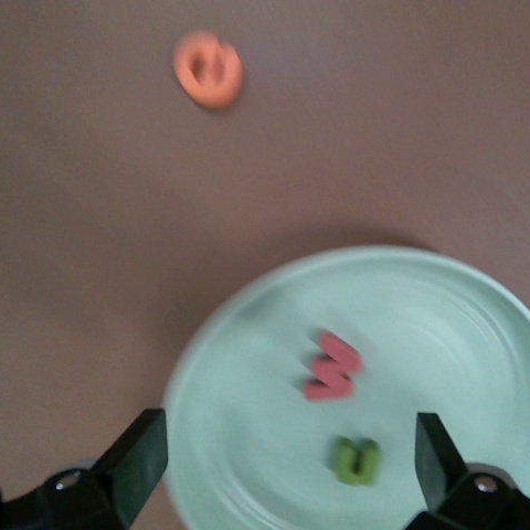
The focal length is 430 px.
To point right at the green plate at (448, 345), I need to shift 8cm right and 1cm up.
